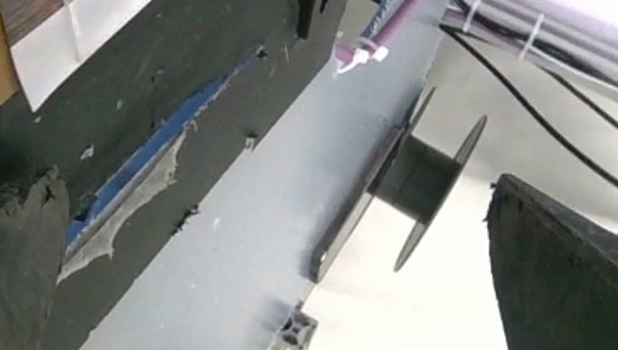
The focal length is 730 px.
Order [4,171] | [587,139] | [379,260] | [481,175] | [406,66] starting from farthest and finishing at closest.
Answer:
[379,260] → [481,175] → [587,139] → [406,66] → [4,171]

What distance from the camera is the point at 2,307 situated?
11.8 centimetres

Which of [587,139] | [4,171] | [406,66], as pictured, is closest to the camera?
[4,171]

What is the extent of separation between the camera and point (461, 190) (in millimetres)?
808

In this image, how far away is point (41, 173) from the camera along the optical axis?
0.141m

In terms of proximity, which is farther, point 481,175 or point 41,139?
point 481,175

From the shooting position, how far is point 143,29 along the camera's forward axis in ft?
0.527

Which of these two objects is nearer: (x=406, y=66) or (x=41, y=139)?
(x=41, y=139)

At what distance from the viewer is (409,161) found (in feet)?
2.577

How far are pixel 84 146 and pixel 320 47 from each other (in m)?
0.149

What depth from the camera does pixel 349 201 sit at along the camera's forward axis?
62.5 centimetres

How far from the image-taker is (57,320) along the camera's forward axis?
191 millimetres

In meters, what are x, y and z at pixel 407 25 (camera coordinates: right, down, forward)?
(0.066, -0.101, 0.480)

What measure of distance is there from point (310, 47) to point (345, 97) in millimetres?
118

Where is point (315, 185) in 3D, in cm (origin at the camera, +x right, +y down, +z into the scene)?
(0.4, 0.5, 45.4)

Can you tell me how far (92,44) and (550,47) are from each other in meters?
0.549

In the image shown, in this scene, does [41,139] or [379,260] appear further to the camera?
[379,260]

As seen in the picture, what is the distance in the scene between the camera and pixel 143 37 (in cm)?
16.3

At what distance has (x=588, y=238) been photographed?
0.343 feet

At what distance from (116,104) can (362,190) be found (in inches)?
18.67

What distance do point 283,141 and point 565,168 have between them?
50.0 cm

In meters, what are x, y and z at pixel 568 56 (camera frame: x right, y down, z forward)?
(0.225, -0.103, 0.619)

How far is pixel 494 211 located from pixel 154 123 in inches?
3.68
